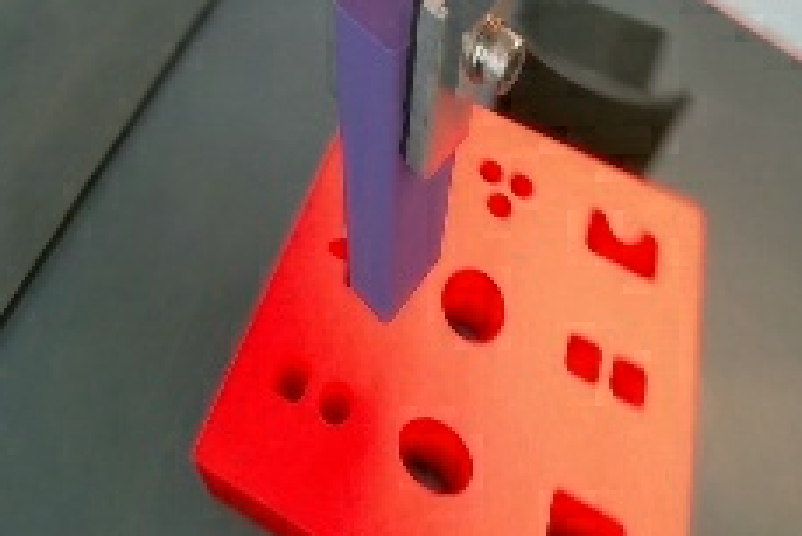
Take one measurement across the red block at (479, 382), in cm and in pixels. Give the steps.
Real size ~ 22.9 cm
Opposite edges: (267, 287), (692, 478)
Apparent size = sqrt((692 - 267)**2 + (478 - 287)**2) = 466 px
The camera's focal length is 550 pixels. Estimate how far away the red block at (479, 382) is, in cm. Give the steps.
Depth = focal length * real size / apparent size = 550 * 22.9 / 466 = 27.0 cm
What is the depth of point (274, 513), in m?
0.254
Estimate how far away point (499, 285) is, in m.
0.311
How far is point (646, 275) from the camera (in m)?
0.333
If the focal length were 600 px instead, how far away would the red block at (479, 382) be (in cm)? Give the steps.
Depth = focal length * real size / apparent size = 600 * 22.9 / 466 = 29.5 cm
